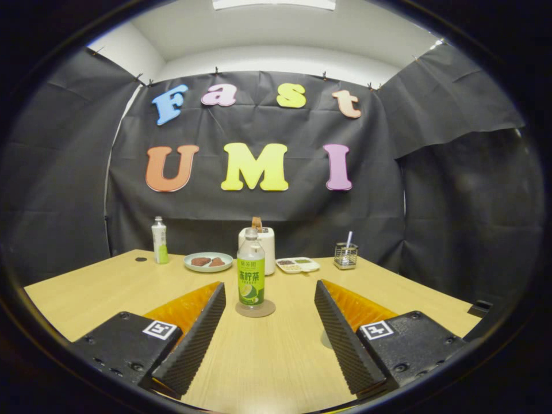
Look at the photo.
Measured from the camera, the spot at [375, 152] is 93.5 cm away.
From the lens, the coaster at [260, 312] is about 33.8 cm away.
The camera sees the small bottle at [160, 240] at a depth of 59.1 cm.
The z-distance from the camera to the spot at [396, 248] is 87.5 cm.
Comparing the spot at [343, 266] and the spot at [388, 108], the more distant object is the spot at [388, 108].
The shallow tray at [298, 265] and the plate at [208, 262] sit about 35.0 cm from each other.
